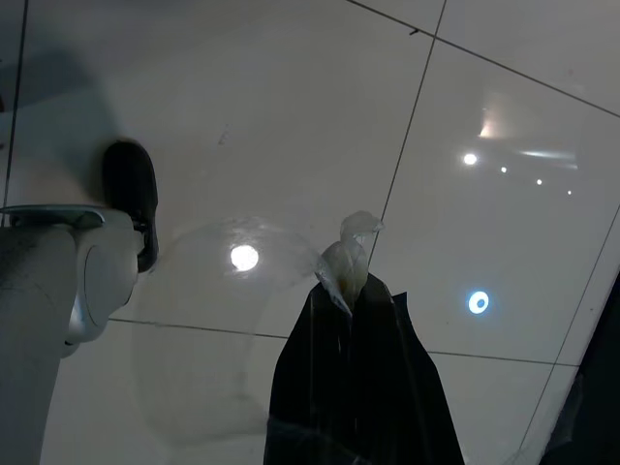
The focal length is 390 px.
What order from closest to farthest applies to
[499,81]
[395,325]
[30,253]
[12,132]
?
[395,325] < [30,253] < [12,132] < [499,81]

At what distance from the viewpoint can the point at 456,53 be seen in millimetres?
659

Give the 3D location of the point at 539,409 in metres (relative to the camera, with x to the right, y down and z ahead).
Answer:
(0.536, 0.426, 0.917)

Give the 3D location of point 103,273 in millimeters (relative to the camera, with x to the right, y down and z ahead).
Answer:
(-145, 32, 272)

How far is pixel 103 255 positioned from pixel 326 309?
242 mm

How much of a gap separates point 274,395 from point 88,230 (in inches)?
9.78

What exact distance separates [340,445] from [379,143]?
62.5cm

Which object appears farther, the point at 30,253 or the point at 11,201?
the point at 11,201

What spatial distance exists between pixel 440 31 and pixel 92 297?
639 mm

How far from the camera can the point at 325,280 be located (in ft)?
0.300

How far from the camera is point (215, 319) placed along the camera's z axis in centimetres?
64.3

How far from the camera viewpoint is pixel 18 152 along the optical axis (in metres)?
0.520

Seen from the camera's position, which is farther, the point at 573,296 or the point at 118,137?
the point at 573,296

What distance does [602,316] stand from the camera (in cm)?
92.2

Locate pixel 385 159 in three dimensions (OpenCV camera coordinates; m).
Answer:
(0.126, -0.117, 0.665)

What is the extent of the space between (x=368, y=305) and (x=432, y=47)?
0.670m

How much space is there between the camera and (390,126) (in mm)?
655

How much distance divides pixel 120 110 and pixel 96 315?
14.81 inches

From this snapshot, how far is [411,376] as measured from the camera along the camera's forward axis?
0.070m

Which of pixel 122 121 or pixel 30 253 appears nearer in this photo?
pixel 30 253

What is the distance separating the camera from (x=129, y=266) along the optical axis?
34.6cm

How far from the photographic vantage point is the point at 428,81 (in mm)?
656

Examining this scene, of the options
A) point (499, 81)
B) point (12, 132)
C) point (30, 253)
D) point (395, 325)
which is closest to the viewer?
point (395, 325)
